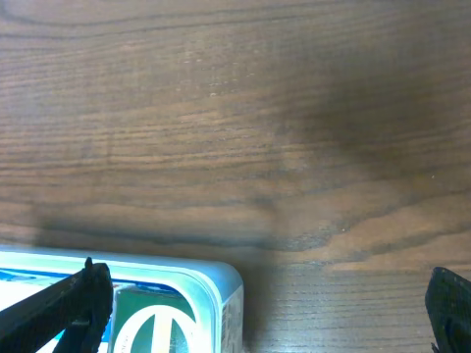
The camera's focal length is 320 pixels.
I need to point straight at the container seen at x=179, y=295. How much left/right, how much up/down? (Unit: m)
0.050 to the left, 0.063 down
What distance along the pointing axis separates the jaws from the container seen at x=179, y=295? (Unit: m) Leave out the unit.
0.061
